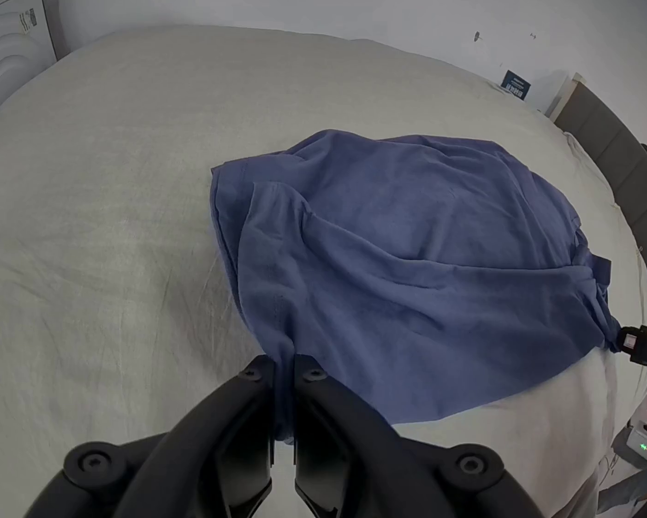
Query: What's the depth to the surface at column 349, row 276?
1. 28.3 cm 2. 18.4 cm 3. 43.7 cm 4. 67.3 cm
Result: 2
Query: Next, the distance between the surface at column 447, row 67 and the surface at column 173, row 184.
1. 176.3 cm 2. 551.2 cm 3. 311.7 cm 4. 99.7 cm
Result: 4
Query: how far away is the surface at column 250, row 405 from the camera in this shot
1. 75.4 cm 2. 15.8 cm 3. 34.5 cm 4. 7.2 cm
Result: 4
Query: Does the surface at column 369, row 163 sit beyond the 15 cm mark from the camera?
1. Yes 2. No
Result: 1
